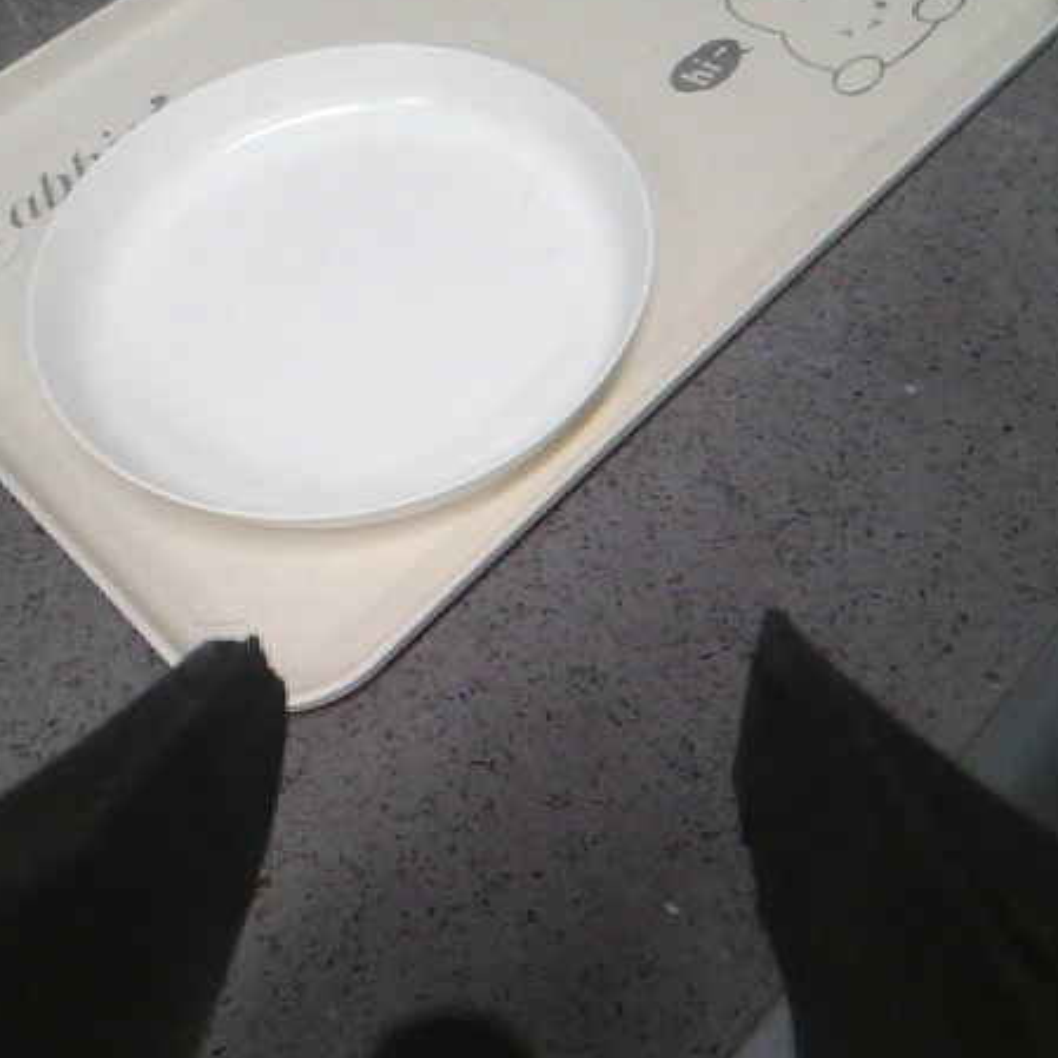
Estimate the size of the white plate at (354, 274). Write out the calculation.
Physical span ~ 18.3 cm
Edge pixels: (28, 324), (652, 246)
Span in the image = sqrt((652 - 28)**2 + (324 - 246)**2) = 629 px
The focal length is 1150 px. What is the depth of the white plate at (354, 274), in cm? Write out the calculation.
Distance = focal length * physical span / span in the image = 1150 * 18.3 / 629 = 33.5 cm
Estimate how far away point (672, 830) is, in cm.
26.4
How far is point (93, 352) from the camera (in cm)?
34.4
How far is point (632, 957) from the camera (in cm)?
25.1
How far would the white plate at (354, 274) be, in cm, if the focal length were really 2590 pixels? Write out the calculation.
Distance = focal length * physical span / span in the image = 2590 * 18.3 / 629 = 75.4 cm
